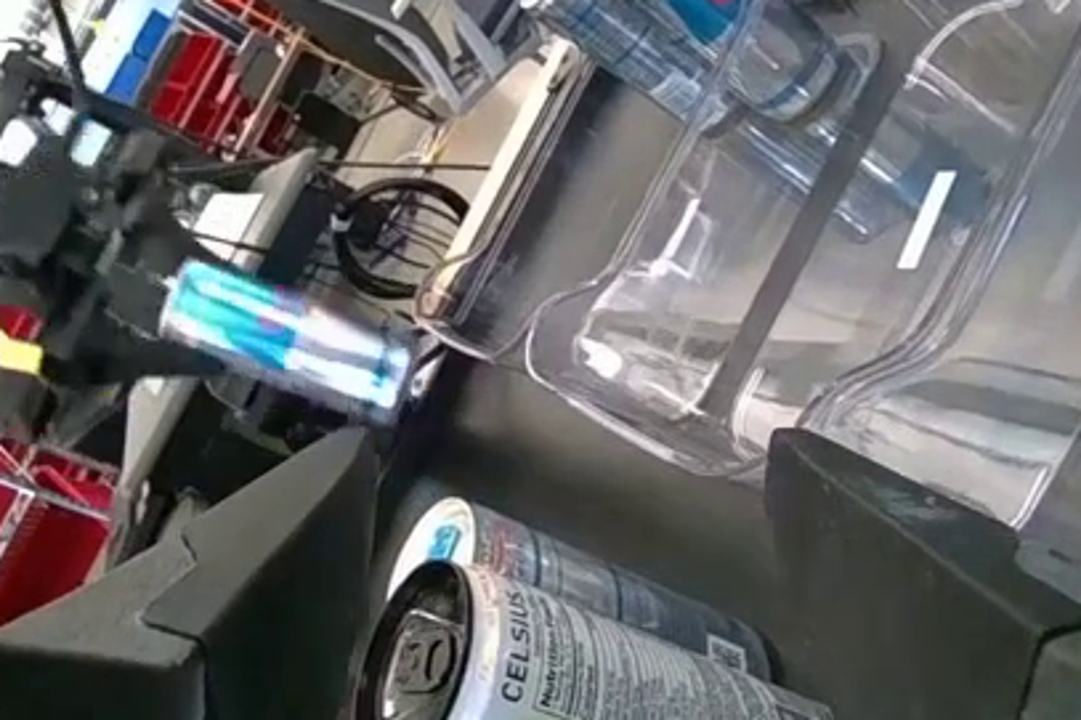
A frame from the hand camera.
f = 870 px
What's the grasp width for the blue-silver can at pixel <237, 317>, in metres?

My estimate is 0.053 metres.

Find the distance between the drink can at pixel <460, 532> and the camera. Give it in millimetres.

275 millimetres or so.

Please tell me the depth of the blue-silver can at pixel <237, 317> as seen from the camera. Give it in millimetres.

Depth: 476 millimetres.

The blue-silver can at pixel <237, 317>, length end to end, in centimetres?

Best guess, 14.2 centimetres.

